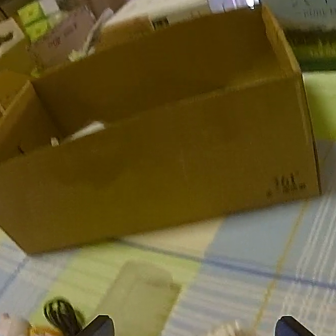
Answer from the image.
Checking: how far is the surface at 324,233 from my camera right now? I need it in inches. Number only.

11.3

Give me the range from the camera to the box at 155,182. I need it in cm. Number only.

32.0

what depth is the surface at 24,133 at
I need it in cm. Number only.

45.2

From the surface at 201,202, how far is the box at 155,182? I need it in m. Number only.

0.045

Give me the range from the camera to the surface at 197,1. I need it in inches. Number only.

18.9

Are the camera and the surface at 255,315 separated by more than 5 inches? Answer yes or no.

Yes.

